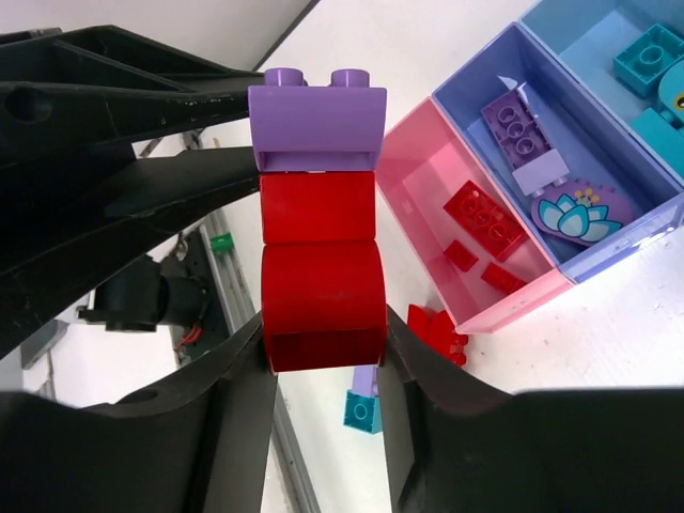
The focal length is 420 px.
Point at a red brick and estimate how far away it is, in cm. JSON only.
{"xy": [317, 208], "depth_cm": 11.6}
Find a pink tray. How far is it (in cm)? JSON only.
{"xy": [422, 175], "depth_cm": 39.1}
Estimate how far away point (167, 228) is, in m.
0.138
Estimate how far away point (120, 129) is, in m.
0.118
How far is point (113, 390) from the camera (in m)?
0.647
